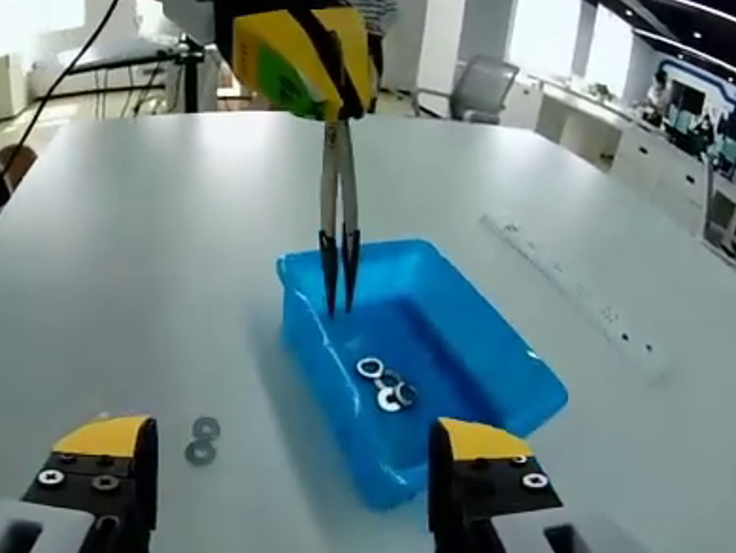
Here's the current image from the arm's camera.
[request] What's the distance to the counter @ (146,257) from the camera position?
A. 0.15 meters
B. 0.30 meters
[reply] B
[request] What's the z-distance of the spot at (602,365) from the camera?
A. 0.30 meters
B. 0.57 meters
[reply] A
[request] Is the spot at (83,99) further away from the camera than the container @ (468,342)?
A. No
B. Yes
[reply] B
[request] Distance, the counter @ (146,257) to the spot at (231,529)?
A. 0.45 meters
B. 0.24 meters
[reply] B
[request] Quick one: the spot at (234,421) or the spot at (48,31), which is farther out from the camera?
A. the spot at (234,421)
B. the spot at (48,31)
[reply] B
